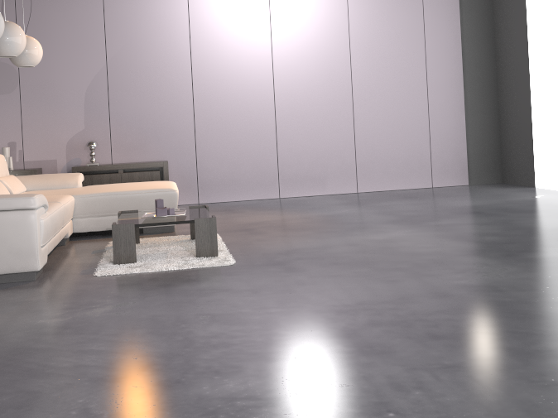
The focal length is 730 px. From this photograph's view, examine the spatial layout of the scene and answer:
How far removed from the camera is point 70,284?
4493 millimetres

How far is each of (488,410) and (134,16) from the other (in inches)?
292

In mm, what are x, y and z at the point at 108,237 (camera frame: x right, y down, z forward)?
(-1490, 240, 6483)

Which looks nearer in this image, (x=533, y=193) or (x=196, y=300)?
(x=196, y=300)

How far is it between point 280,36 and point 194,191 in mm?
2192

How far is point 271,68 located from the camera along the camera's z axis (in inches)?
353

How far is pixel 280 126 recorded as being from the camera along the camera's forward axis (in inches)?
356

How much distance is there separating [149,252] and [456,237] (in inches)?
89.1

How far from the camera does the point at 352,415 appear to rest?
2.27m

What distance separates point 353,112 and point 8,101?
4.15 meters

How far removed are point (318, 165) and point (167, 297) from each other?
17.7 feet

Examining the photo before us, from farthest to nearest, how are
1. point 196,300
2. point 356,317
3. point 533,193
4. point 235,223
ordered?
point 533,193, point 235,223, point 196,300, point 356,317

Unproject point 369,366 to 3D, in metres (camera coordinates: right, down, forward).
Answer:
(0.33, 0.56, 2.70)

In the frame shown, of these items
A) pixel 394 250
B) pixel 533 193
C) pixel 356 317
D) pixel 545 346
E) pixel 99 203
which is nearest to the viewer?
pixel 545 346

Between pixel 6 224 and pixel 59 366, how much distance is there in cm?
193

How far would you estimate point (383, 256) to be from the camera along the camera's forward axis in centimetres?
484

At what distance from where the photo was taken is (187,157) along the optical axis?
8.90m

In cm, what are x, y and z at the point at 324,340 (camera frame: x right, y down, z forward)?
(19, 53, 304)

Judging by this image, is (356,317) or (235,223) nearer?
(356,317)

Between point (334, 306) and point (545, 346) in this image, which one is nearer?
point (545, 346)

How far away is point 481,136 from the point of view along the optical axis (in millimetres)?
9514

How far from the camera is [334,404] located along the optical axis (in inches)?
93.0

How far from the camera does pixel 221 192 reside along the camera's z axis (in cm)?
901
